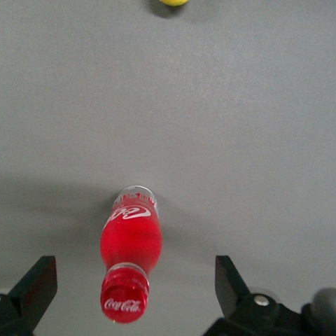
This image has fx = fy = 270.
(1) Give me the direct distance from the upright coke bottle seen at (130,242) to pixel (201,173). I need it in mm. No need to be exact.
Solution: Approximately 164 mm.
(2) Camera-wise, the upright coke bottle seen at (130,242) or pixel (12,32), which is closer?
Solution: The upright coke bottle seen at (130,242), by the look of it.
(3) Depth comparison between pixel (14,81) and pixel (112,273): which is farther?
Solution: Farther: pixel (14,81)
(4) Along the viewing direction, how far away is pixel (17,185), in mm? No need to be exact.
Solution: Around 303 mm.
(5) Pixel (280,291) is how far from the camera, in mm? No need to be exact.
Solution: Approximately 362 mm.
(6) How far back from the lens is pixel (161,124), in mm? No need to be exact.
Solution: It's 311 mm away.
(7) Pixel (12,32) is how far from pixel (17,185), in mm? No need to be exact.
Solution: ~170 mm
